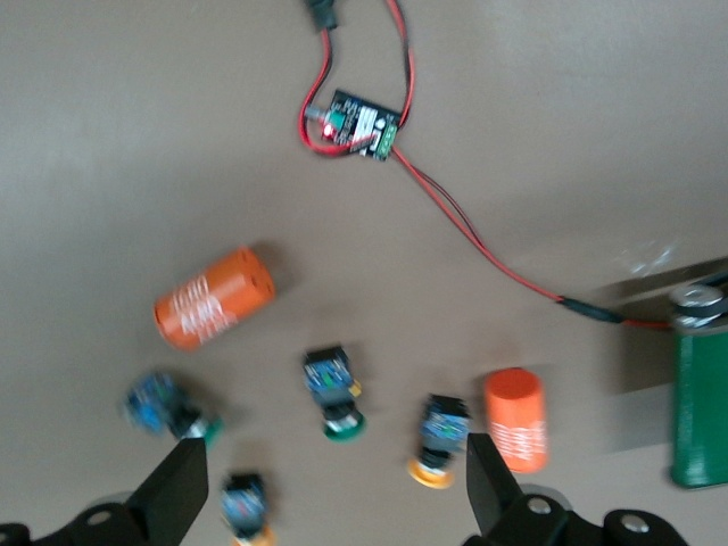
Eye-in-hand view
Measured along its longest side, the orange cylinder at x=233, y=287 is about 9.0 centimeters.
The true width of the orange cylinder at x=233, y=287 is 4.3 centimeters.
The distance from the camera to the orange cylinder at x=233, y=287 is 31.4 centimeters.
